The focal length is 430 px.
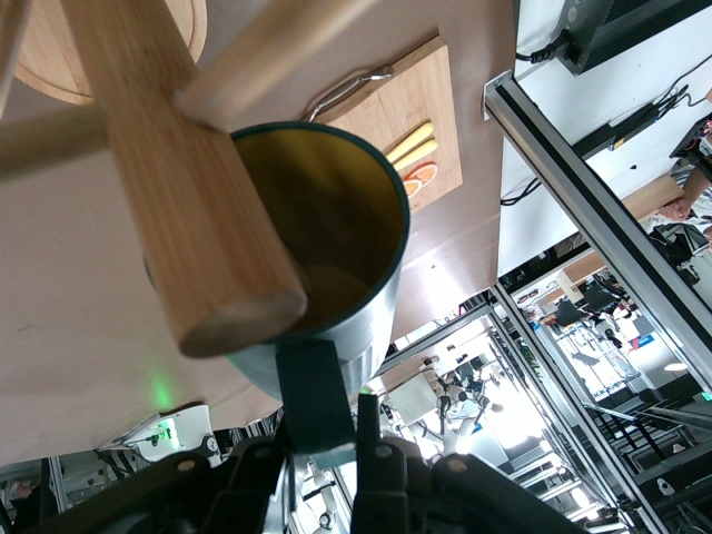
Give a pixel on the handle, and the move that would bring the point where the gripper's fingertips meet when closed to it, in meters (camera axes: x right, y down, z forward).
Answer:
[315,378], offset (-0.002, -0.031, -0.040)

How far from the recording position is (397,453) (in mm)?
118

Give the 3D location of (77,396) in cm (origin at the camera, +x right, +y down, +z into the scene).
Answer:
(-51.3, 22.7, 77.6)

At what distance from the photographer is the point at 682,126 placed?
3.729 ft

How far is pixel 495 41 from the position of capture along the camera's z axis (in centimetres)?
49.5

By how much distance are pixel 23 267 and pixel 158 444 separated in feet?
2.72

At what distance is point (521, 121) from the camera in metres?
0.54

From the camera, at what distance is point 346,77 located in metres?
0.44

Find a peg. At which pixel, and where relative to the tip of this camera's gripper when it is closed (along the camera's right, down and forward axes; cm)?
[267, 50], offset (-0.5, -10.0, -9.2)

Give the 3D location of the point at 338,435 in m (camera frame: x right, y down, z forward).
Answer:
(-0.006, 0.047, 0.123)

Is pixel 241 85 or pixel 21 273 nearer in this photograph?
pixel 241 85

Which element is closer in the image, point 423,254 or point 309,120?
point 309,120

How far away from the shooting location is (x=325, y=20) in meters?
0.07

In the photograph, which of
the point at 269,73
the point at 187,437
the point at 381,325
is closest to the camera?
the point at 269,73

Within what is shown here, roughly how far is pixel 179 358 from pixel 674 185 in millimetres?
1742

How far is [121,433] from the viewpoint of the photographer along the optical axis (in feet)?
3.59

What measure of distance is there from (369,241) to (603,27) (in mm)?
484

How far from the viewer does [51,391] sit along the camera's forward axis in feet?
2.34

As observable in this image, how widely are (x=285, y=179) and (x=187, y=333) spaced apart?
11.2 cm
